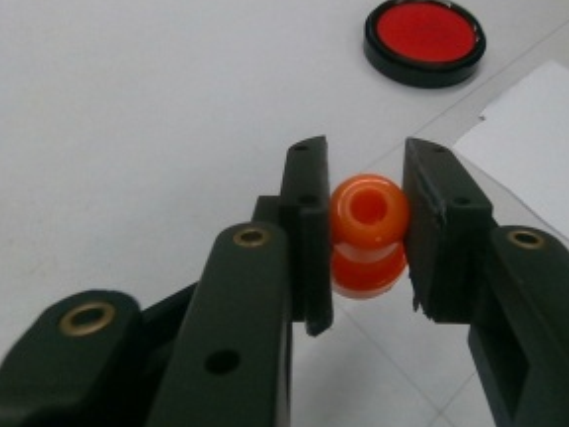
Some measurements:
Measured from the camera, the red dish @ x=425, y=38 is 231 millimeters away.
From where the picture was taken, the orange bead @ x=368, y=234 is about 100 millimeters away.
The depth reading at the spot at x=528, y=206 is 183 millimeters.
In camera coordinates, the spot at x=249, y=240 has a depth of 81 millimeters.
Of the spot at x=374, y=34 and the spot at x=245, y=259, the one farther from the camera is the spot at x=374, y=34.
